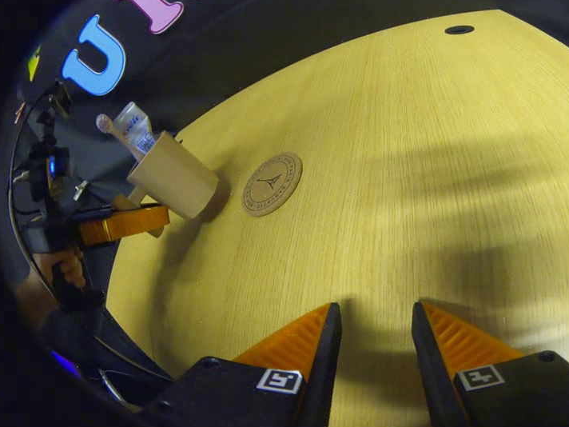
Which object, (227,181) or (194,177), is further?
(227,181)

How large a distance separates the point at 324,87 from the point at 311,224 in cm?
27.1

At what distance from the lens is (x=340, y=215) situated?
0.209 meters

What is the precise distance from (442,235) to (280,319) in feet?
0.478

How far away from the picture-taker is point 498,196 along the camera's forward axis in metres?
0.125

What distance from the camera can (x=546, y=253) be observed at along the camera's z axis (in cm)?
8.9

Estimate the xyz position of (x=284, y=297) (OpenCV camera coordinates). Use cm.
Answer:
(-0.3, 7.8, 20.5)

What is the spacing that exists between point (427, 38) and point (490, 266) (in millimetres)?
402

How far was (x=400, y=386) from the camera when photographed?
0.112 m

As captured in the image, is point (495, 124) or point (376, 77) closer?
point (495, 124)

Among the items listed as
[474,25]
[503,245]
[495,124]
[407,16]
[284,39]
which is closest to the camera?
[503,245]

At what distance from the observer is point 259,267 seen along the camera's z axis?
242 mm

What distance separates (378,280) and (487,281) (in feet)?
0.236

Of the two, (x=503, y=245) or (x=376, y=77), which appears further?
(x=376, y=77)

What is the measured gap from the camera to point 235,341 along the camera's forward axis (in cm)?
21.9

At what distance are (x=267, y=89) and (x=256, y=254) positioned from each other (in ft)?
1.467

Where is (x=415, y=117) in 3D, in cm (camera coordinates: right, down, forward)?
(12.1, -10.5, 20.6)

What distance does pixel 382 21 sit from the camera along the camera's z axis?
0.356m

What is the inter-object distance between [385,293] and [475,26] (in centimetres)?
46.3

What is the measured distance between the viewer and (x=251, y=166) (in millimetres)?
353

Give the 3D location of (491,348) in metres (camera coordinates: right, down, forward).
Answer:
(0.078, 0.068, 0.067)

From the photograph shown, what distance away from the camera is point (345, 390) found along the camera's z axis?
133 mm

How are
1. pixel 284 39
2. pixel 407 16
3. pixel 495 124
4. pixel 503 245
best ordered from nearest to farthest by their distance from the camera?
pixel 503 245, pixel 495 124, pixel 407 16, pixel 284 39
